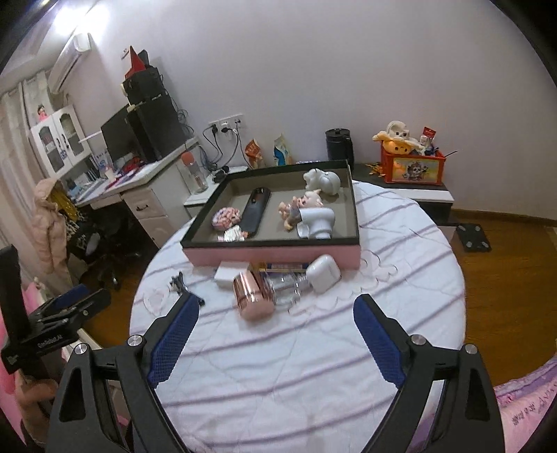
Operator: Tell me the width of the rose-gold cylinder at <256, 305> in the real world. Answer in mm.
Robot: 38
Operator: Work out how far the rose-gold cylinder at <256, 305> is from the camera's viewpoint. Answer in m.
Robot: 0.248
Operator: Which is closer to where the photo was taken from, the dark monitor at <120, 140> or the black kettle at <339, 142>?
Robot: black kettle
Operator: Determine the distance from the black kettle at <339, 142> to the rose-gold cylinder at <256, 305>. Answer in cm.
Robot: 95.5
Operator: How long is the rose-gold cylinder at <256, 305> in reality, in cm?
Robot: 6.4
